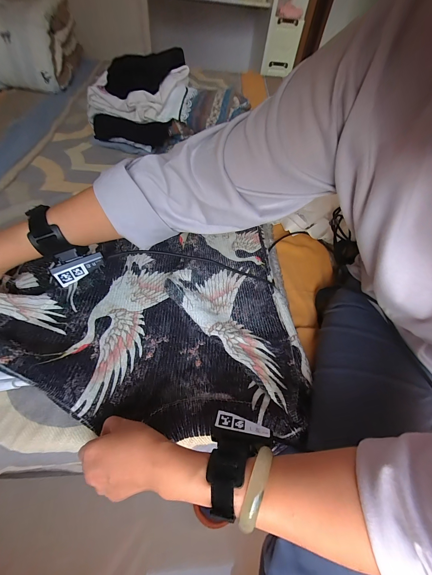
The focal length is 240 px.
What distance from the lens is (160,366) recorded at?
39.2 centimetres

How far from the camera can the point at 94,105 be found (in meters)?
0.779

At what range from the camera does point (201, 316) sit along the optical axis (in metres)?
0.425

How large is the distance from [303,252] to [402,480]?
469mm

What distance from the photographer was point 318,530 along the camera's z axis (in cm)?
18.9

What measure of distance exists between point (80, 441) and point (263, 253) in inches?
17.39

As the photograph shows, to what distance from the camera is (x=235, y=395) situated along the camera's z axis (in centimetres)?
37.1

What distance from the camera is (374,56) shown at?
5.73 inches

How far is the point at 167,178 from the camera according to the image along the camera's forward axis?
265mm

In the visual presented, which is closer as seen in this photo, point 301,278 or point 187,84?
point 301,278

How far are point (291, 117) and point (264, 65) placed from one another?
188.4 cm

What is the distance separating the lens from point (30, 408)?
35.0cm

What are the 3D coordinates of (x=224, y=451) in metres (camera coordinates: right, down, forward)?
(0.009, 0.167, 0.247)

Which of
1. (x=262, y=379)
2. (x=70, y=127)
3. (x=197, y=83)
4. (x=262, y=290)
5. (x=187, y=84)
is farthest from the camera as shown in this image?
(x=197, y=83)

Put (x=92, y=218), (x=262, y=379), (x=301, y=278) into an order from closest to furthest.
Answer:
(x=92, y=218) < (x=262, y=379) < (x=301, y=278)

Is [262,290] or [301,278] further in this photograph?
[301,278]

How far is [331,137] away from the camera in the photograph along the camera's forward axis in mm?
185

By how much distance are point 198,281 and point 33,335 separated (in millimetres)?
279

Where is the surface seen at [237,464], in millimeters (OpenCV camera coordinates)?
(20, 165, 226)

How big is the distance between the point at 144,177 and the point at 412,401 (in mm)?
417

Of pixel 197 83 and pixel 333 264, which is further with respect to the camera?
pixel 197 83

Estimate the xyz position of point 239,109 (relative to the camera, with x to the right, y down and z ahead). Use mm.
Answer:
(82, -609, 829)

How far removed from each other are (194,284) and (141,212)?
205 mm
